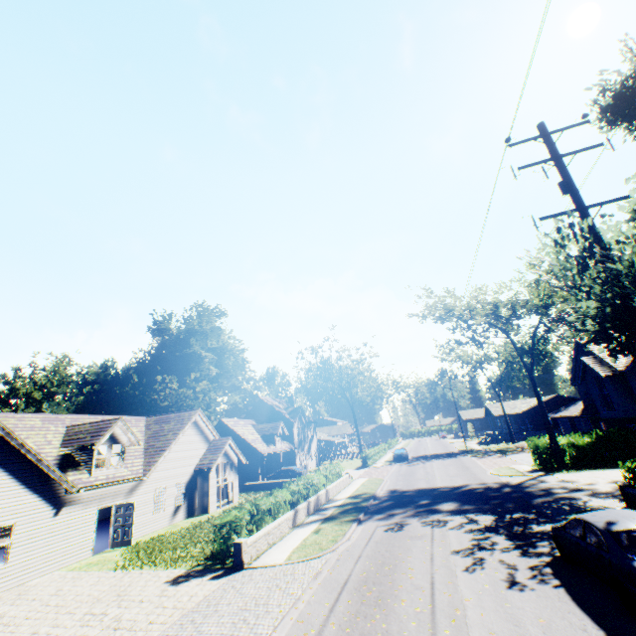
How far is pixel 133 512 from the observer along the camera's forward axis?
60.2 feet

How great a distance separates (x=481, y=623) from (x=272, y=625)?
5165mm

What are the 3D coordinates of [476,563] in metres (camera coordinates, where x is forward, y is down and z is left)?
(10.48, 8.10, -5.22)

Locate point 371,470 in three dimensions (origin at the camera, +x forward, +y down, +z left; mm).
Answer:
(37844, 18153, -6327)

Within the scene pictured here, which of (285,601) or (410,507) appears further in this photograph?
(410,507)

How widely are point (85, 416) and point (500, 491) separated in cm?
2849

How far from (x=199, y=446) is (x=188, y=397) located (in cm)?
3633

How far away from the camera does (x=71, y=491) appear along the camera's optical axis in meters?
16.0

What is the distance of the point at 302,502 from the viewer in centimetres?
2056

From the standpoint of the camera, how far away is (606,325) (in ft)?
30.0

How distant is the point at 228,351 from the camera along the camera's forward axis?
253 feet

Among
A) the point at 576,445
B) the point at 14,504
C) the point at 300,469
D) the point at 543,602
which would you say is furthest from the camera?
the point at 300,469

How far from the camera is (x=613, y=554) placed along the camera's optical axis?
748cm

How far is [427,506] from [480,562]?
8.56m

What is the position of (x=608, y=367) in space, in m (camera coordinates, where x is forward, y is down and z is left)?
(29.48, 4.56, -26.95)

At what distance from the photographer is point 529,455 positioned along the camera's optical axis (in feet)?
113

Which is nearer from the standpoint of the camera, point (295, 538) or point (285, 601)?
point (285, 601)

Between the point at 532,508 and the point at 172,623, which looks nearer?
the point at 172,623

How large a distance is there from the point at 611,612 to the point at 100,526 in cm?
3042

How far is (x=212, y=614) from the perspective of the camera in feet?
30.3

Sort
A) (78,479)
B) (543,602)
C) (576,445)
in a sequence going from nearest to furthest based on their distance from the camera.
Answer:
1. (543,602)
2. (78,479)
3. (576,445)

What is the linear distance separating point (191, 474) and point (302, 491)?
957 centimetres

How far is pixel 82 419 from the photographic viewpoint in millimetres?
22312
